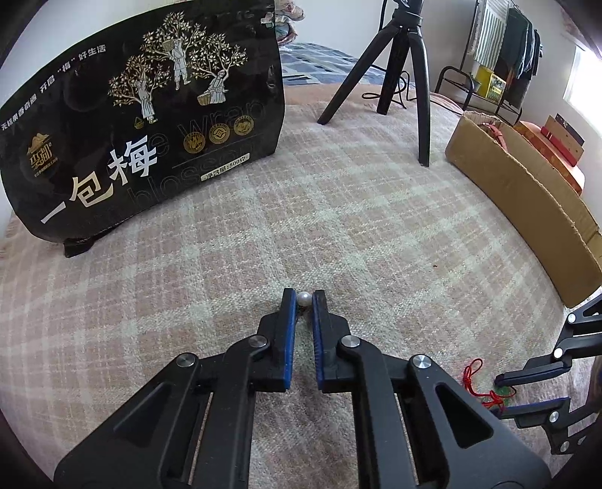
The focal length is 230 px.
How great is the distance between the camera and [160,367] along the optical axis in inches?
3.60

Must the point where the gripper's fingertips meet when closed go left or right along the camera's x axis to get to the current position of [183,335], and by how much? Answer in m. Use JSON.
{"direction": "left", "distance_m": 0.063}

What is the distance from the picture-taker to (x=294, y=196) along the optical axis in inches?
6.75

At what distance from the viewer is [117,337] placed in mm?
96

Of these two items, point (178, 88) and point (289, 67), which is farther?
point (289, 67)

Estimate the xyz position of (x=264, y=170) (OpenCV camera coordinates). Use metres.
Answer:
(-0.031, -0.057, 0.190)

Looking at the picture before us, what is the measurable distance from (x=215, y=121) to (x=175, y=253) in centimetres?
9.7

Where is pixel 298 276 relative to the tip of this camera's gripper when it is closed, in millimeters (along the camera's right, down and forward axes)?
(-1, -12, 1)

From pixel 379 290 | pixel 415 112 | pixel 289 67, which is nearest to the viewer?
pixel 379 290

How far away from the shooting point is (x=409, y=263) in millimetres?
141

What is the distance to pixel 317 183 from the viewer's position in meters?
0.18

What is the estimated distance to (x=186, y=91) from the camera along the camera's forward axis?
11.9 centimetres

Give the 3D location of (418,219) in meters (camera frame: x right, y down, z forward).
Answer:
(0.093, -0.014, 0.167)

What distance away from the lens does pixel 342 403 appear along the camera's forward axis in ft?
0.30

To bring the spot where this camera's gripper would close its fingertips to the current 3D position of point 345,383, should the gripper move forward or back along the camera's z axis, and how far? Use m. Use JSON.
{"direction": "back", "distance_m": 0.065}

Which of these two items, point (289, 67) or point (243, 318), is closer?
point (243, 318)

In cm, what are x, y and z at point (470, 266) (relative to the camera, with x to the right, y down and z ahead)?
(12.9, 2.2, 14.2)

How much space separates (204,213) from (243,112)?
8.1 centimetres

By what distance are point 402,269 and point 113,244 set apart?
20.9 centimetres

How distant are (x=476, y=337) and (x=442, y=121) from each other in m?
0.36

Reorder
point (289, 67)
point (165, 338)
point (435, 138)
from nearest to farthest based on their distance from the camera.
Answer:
1. point (165, 338)
2. point (435, 138)
3. point (289, 67)

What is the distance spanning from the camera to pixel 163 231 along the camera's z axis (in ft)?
0.47

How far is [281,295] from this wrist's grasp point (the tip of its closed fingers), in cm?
1.3

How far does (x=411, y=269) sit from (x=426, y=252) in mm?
22

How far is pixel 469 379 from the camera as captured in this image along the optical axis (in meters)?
0.09

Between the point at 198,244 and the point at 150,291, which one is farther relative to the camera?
the point at 198,244

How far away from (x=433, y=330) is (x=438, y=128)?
1.058ft
